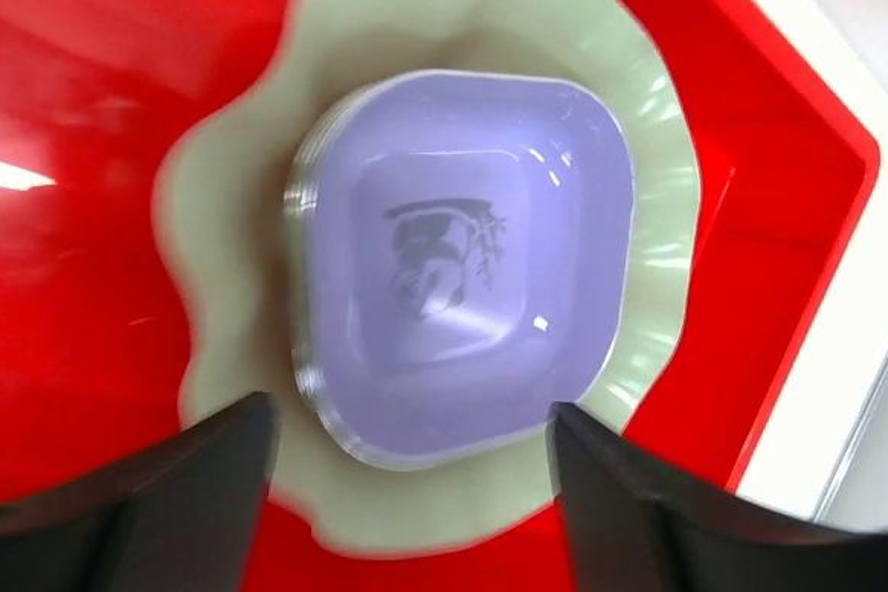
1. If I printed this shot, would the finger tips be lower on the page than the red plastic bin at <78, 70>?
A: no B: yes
B: yes
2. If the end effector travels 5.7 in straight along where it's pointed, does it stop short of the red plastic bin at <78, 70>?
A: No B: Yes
A: No
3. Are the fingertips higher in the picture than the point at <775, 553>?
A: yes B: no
A: yes
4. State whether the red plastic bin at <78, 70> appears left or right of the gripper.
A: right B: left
B: left
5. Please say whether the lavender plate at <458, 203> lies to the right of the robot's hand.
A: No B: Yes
B: Yes
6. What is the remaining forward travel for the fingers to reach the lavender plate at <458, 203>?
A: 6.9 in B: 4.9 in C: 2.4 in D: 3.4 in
B: 4.9 in
